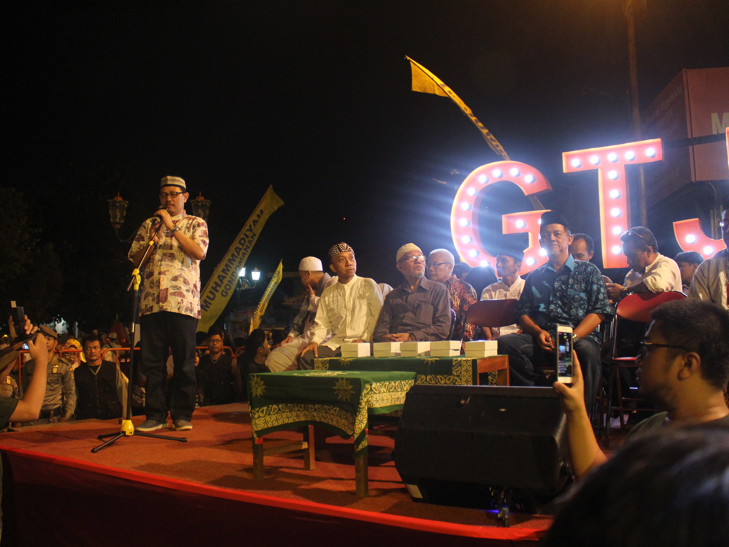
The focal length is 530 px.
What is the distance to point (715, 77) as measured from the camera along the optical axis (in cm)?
1604

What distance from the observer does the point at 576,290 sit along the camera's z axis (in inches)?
163

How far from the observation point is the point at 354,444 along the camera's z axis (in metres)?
3.69

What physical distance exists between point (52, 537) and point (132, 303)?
23.9m

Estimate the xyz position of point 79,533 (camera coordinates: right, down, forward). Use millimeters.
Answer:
(-1688, 1543, 3111)

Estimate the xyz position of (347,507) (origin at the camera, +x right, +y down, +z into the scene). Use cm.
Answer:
(-9, 116, 264)

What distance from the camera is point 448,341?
3.77m

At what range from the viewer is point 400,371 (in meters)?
3.73

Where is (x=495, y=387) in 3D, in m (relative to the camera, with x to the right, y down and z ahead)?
(0.65, 0.56, 2.65)

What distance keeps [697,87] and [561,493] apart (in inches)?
690

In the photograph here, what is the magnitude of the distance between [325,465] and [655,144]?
22.2 feet

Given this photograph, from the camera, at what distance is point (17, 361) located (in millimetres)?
7290

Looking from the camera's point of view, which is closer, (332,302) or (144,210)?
(332,302)

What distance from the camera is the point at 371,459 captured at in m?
3.90

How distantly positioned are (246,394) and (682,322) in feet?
22.3

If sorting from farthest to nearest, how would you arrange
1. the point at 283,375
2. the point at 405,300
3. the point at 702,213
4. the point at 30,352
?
the point at 702,213
the point at 405,300
the point at 283,375
the point at 30,352

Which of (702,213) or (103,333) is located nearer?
(702,213)

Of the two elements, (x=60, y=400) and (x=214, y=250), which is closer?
(x=60, y=400)

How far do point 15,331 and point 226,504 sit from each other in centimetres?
148

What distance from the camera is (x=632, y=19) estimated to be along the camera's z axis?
9964 millimetres

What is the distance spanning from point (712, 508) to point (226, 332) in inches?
903

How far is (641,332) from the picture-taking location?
16.5ft

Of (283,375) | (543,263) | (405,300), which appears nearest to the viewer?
(283,375)
